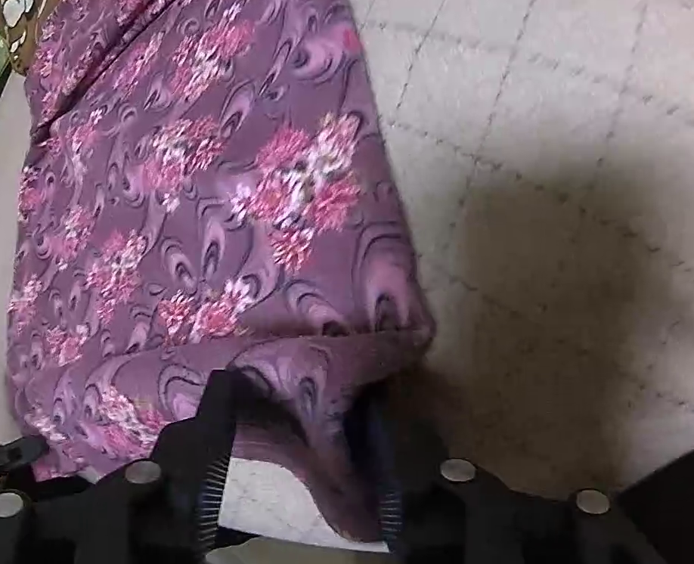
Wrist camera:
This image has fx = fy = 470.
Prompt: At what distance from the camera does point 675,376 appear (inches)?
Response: 3.1 inches.

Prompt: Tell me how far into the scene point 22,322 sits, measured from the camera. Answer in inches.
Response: 11.3 inches.

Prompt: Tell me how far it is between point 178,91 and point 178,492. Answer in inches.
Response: 8.3 inches.

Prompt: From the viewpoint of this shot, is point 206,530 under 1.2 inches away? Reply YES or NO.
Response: NO.

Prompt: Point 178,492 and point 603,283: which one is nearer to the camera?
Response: Point 178,492.

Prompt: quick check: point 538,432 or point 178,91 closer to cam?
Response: Point 538,432.

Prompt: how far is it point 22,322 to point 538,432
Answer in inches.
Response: 13.5 inches.

